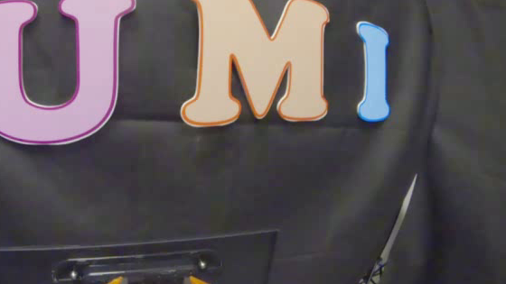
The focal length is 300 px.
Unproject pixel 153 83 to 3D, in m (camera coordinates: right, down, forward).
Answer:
(-0.152, -0.107, 0.442)

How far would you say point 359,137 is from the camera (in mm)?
712

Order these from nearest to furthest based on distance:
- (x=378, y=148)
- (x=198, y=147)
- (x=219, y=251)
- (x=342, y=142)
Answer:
(x=219, y=251), (x=198, y=147), (x=342, y=142), (x=378, y=148)

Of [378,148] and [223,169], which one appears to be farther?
[378,148]

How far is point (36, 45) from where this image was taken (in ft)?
1.17

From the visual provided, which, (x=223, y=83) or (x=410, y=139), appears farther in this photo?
(x=410, y=139)

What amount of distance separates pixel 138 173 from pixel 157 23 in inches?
11.50

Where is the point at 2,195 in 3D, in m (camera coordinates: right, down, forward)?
(-0.440, 0.107, 0.381)

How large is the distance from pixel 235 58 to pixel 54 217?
46.2 cm

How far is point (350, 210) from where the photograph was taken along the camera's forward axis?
2.463 feet

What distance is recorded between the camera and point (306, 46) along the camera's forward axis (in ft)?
1.84

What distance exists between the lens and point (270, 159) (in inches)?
23.07

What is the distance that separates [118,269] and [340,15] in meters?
0.70

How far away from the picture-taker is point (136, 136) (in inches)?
17.90

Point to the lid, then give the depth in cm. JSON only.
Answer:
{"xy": [131, 268], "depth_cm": 25.9}

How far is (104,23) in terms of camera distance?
384 millimetres

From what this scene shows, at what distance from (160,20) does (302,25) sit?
0.28 meters

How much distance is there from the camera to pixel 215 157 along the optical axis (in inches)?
20.74
